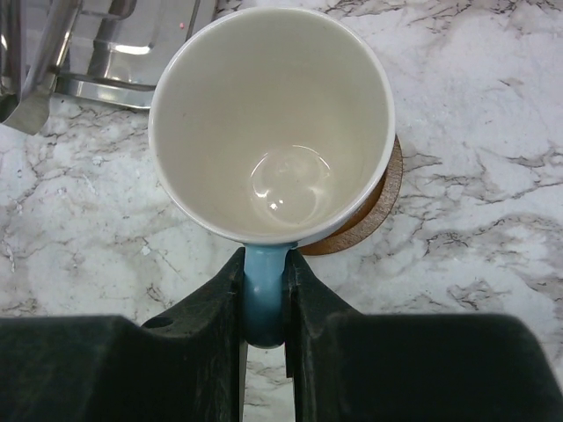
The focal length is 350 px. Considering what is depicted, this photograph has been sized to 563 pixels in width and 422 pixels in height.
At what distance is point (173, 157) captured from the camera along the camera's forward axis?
119 mm

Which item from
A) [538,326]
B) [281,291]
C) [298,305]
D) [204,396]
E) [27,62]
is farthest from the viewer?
[27,62]

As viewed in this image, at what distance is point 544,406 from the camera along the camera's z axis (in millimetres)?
29

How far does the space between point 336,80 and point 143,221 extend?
0.538ft

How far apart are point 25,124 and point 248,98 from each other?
176mm

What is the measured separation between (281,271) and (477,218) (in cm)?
15.6

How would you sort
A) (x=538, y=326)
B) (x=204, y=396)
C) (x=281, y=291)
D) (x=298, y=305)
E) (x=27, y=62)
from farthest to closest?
(x=27, y=62)
(x=538, y=326)
(x=281, y=291)
(x=298, y=305)
(x=204, y=396)

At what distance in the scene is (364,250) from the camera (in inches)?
8.51

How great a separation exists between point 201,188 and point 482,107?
18.8 cm

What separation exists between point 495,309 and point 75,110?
0.31 meters

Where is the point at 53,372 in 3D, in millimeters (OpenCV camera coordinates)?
(-21, 14, 31)

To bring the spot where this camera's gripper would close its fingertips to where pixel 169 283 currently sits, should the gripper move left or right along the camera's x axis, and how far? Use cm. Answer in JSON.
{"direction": "left", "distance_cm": 6.8}

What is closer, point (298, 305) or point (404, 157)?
point (298, 305)

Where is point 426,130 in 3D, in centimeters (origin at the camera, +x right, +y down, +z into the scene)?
(9.1, -5.2, 21.9)

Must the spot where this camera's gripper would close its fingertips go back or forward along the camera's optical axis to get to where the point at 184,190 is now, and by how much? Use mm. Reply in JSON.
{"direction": "back", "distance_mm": 33}

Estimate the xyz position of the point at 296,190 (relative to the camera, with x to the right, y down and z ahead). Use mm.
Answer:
(6, -11, 166)

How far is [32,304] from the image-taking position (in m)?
0.24

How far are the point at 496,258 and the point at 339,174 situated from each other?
0.12 meters

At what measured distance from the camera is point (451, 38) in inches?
8.76

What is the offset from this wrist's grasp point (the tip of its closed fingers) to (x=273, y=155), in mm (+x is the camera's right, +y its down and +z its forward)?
(2, -46, 19)

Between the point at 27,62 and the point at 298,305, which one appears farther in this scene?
the point at 27,62

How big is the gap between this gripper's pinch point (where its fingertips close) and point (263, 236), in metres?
0.04

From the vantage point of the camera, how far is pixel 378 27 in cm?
22.8

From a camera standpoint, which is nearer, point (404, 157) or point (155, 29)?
point (404, 157)

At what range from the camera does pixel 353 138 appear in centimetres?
14.0

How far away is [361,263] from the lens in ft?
0.71

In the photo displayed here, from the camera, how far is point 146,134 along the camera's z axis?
239 millimetres
